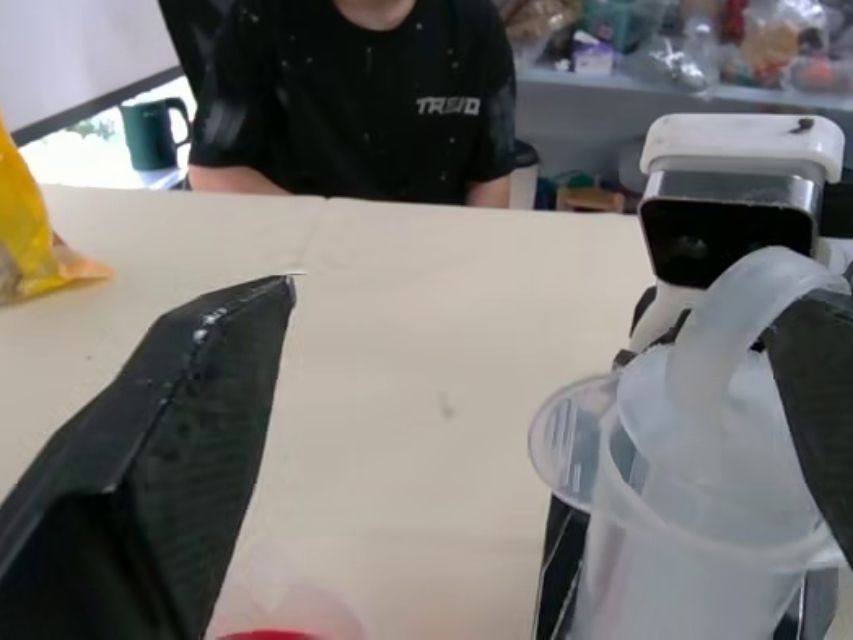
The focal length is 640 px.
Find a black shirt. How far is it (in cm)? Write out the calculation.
Pixel: (354, 78)
Opposite edges: (209, 66), (513, 84)
Span in pixels = sqrt((513 - 209)^2 + (84 - 66)^2) = 305 px
Real span: about 43.1 cm
Distance from the camera = focal length * real span / span in pixels = 640 * 43.1 / 305 = 90.4 cm
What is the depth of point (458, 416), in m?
0.42
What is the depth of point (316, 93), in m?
0.89
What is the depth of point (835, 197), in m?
0.14
